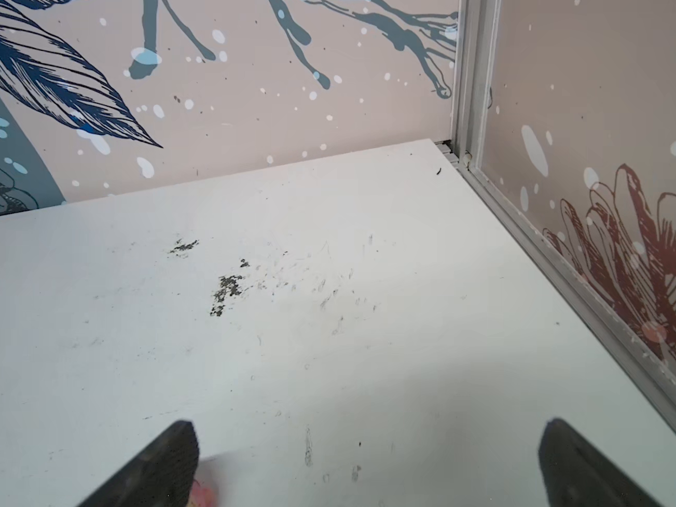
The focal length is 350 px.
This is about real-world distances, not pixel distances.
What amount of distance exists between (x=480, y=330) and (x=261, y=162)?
0.377 meters

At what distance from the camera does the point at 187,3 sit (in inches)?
15.69

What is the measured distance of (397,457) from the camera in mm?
215

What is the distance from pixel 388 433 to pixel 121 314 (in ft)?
0.841

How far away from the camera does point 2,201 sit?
500 millimetres

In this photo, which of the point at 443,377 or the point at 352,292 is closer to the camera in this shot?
the point at 443,377

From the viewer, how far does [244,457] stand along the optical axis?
23.0 centimetres

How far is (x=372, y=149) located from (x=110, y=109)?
34.2 cm

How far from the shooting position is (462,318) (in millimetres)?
278

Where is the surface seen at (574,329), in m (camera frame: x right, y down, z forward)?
(0.181, 0.054, 0.254)

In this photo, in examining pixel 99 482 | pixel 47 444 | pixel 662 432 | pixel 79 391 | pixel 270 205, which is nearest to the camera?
pixel 662 432

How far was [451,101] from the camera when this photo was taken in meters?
0.492

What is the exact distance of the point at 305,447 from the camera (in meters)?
0.229

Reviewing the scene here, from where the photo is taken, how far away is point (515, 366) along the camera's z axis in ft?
0.794

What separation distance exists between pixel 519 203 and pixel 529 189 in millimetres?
32

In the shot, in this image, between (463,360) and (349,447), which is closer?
(349,447)

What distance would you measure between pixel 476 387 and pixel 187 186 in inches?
16.80

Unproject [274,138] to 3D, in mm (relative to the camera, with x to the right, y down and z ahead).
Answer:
(-88, -153, 499)

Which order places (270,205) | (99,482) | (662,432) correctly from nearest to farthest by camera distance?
(662,432) → (99,482) → (270,205)

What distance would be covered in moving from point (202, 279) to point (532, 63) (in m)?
0.397

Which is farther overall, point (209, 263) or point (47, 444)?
point (209, 263)

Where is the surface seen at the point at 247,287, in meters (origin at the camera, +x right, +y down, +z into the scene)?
(-0.082, 0.029, 0.337)

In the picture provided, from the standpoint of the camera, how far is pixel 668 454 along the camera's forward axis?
0.190 metres
